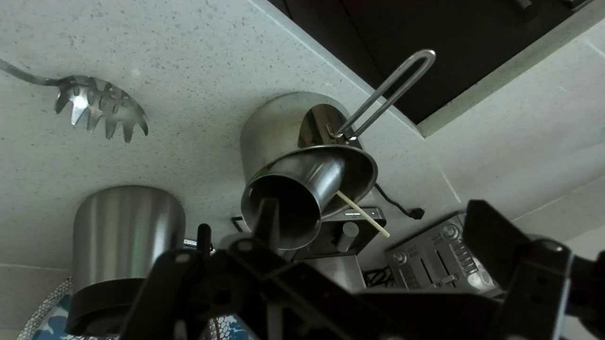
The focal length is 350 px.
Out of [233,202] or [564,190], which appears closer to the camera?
[233,202]

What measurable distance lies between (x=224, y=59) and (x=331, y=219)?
387 mm

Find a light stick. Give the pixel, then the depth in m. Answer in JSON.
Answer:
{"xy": [364, 215], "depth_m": 0.482}

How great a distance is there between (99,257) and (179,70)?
0.877 feet

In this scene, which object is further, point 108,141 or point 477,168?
point 477,168

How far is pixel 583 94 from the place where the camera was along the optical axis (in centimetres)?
57.5

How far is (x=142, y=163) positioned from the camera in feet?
1.560

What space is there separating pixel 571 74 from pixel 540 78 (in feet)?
0.178

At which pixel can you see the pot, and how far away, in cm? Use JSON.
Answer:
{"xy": [269, 124], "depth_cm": 40.8}

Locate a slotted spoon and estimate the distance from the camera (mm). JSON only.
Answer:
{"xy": [104, 102], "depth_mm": 361}

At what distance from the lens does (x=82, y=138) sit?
1.371 ft

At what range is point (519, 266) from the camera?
3.81 inches

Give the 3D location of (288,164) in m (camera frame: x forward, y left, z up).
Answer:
(0.361, 0.017, 0.007)

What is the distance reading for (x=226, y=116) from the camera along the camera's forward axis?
44.2 cm

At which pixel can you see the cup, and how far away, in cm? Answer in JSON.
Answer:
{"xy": [326, 172], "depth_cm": 37.2}

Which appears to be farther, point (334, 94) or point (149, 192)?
point (149, 192)

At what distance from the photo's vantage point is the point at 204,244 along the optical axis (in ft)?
1.703

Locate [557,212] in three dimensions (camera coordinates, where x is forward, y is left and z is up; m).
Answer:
(0.918, -0.667, -0.108)

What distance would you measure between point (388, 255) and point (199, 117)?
67.5 cm

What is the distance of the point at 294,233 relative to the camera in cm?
35.3

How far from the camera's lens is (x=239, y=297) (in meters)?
0.115
